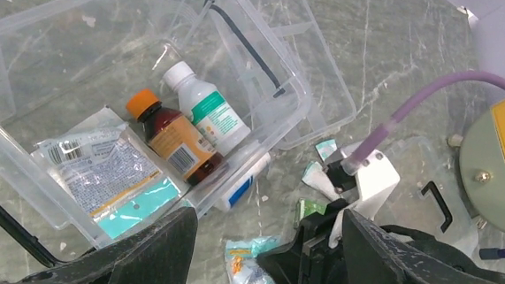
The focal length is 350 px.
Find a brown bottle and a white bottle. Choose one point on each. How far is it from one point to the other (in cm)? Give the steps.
Brown bottle: at (172, 136), depth ≈ 31.9 cm
White bottle: at (209, 112), depth ≈ 34.5 cm
Offset across the image ≈ 3.9 cm
Depth offset = 34.5 - 31.9 = 2.6 cm
Total distance = √(offset across the image² + depth offset²) = √(3.9² + 2.6²) = 4.7 cm
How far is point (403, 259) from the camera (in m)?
0.10
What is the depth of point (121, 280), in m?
0.09
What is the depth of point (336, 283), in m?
0.27
